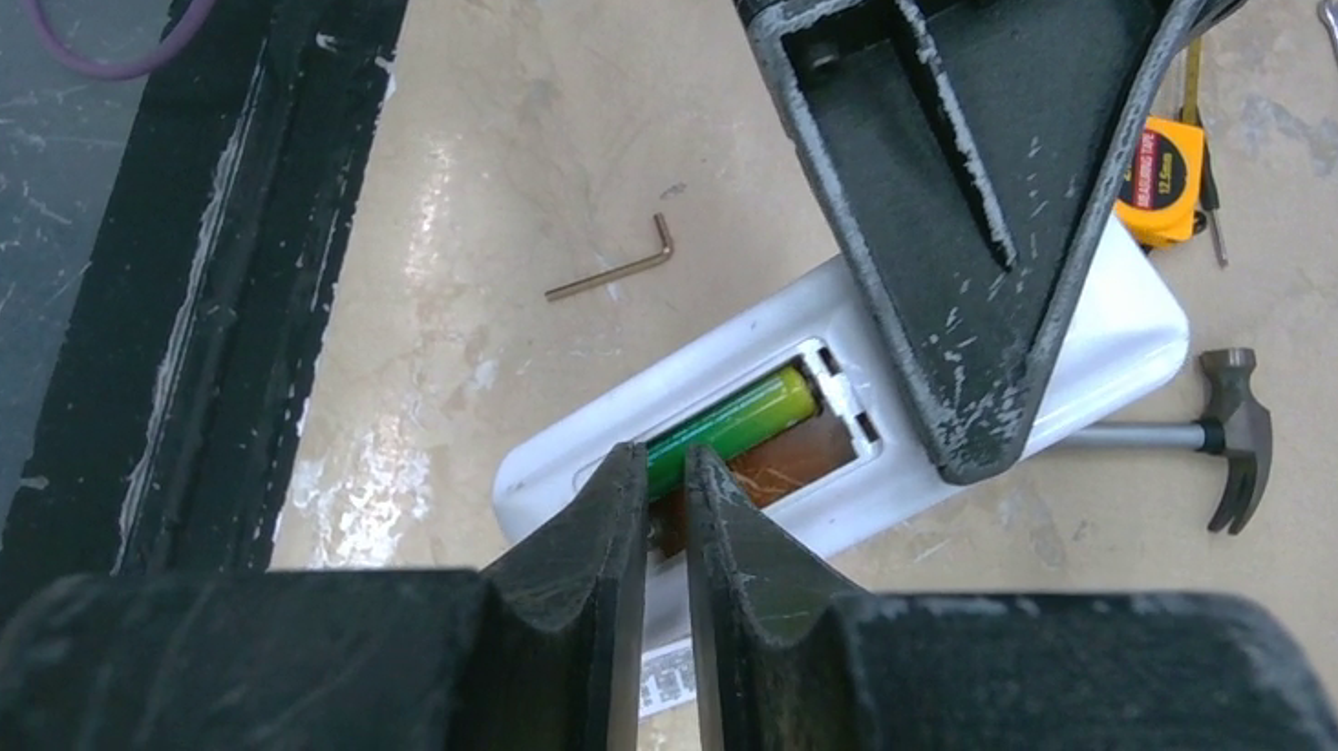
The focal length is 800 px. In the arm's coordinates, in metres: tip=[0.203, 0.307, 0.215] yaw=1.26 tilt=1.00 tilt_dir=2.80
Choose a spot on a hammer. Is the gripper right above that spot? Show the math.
Hammer: pixel (1231, 430)
Where the gripper would land: (648, 467)
Error right in the picture ≈ 0.253 m
Error up in the picture ≈ 0.016 m
Picture right, in the arm's axes = (cos(yaw), sin(yaw)) = (cos(1.26), sin(1.26)) = (0.306, 0.952)
Picture up, in the arm's axes = (-sin(yaw), cos(yaw)) = (-0.952, 0.306)
Move = error right × picture right + error up × picture up = 0.253 × (0.306, 0.952) + 0.016 × (-0.952, 0.306) = (0.062, 0.246) m
Target = tip + move = (0.203, 0.307) + (0.062, 0.246) = (0.265, 0.553) m
Length of the move = √(0.062² + 0.246²) = 0.254 m
Lined up (within 0.02 m)? 0.254 ≥ 0.02, so no
